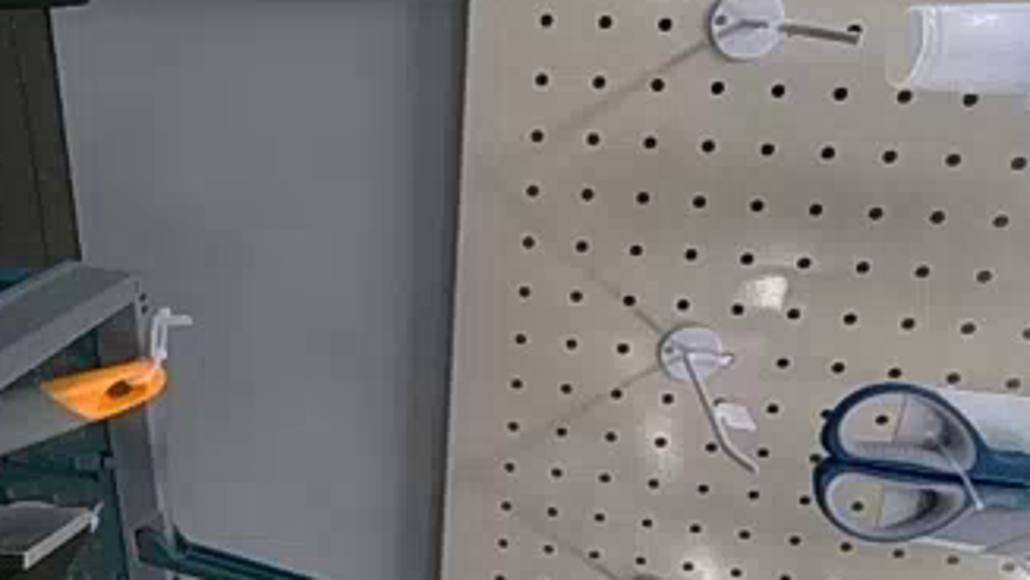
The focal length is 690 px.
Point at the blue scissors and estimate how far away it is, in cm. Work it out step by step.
Pixel: (946, 474)
Edge pixels: (934, 390), (956, 518)
Size in pixels = sqrt((956 - 934)**2 + (518 - 390)**2) = 130 px
Physical size ~ 5.8 cm
Distance = focal length * physical size / size in pixels = 690 * 5.8 / 130 = 30.8 cm
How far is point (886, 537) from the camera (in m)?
0.304
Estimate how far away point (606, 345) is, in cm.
38.8
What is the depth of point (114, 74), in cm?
42.0
